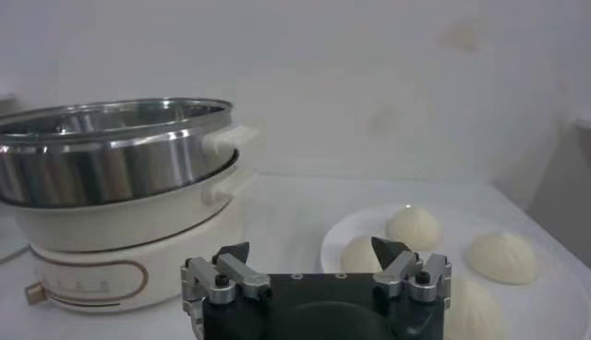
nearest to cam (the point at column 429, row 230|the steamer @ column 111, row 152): steamer @ column 111, row 152
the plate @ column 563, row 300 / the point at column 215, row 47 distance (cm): 76.0
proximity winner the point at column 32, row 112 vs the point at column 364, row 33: point at column 32, row 112
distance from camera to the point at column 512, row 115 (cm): 64.6
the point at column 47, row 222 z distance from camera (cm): 30.6
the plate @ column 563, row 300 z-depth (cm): 35.7
